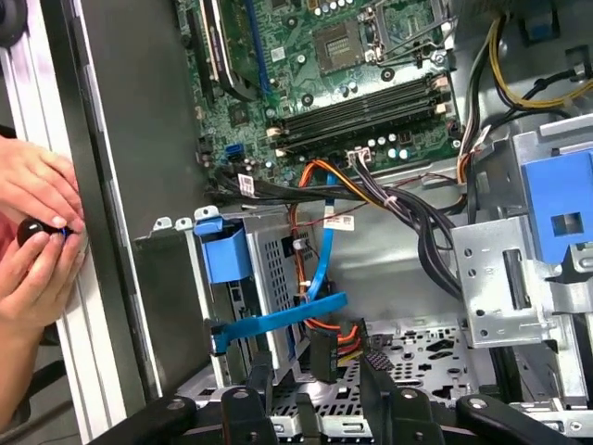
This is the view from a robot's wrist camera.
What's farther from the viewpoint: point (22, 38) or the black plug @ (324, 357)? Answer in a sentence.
Seen from the camera, of point (22, 38) and the black plug @ (324, 357) the further one is point (22, 38).

